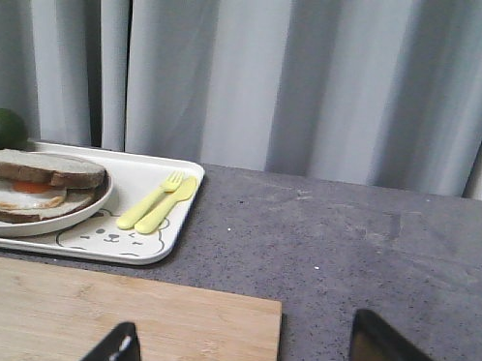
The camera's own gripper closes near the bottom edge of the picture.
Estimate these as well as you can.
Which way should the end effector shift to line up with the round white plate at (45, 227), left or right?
Left.
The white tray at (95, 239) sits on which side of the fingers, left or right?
Left.
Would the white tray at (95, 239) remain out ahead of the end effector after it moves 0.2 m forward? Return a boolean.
True
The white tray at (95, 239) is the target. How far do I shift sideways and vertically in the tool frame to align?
16.4 cm left, then 13.0 cm down.
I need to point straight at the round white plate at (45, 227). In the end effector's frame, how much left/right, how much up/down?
21.2 cm left, then 11.4 cm down.
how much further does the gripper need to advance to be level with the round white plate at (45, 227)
37.4 cm.
